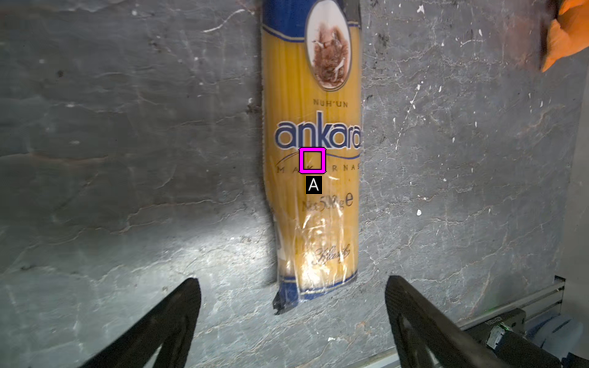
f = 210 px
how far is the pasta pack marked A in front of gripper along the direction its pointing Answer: 0.069 metres.
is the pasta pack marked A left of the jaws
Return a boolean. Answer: False
